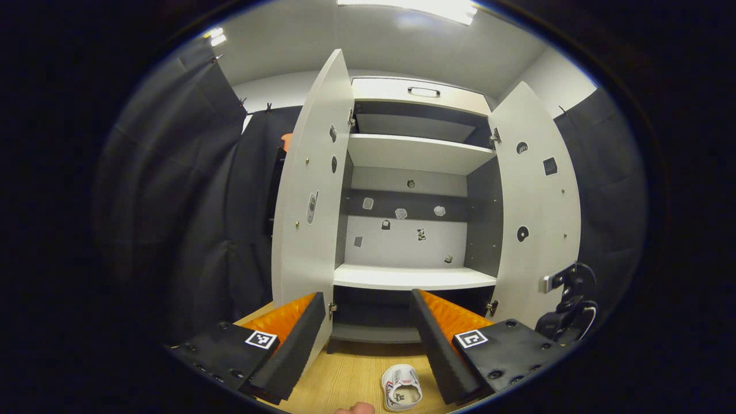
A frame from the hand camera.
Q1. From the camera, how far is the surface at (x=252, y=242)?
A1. About 32.7 in.

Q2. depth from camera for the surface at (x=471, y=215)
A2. About 25.4 in.

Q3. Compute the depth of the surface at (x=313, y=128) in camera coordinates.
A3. About 9.2 in.

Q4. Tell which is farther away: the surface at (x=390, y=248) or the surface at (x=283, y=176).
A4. The surface at (x=390, y=248).

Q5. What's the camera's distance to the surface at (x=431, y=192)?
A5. About 27.4 in.

